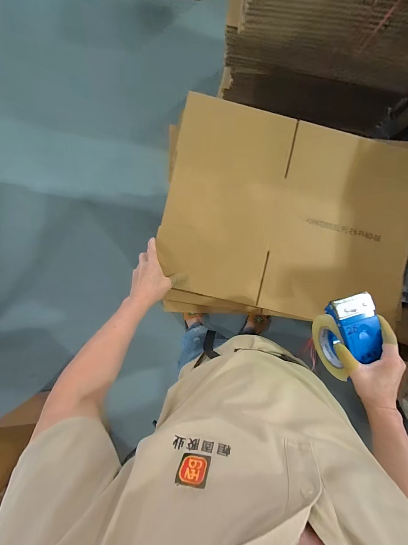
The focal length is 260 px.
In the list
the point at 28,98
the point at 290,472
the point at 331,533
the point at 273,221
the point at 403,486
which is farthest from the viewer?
the point at 28,98

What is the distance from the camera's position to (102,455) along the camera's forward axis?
0.275 m

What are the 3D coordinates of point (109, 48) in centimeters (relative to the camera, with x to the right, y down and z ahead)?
(-52.2, -124.7, 149.2)

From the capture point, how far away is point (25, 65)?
4.732 feet

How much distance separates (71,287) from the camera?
1518mm

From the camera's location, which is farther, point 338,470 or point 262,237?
point 262,237

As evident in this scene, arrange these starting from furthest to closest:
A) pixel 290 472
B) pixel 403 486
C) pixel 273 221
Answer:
pixel 273 221, pixel 403 486, pixel 290 472

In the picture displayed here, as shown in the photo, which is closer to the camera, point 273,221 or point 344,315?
point 344,315

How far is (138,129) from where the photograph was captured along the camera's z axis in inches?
67.29

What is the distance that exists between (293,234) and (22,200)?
4.962ft

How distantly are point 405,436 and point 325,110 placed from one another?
39.41 inches

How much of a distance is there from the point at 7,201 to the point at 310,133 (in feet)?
5.058

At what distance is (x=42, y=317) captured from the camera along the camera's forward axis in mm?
1476

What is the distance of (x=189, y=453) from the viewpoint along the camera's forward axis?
0.764 ft

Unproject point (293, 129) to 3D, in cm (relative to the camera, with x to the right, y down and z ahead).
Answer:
(22.3, -35.1, 63.1)

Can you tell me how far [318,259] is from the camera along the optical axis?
0.624 m

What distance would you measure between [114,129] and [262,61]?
1186 mm

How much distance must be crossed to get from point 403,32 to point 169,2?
1282mm

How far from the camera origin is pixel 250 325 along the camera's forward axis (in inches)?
51.18

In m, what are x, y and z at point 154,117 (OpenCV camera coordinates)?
(-0.314, -0.992, 1.688)

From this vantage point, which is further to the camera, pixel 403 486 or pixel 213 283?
pixel 213 283

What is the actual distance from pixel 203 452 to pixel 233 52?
1002 mm

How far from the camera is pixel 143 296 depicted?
1.742 feet
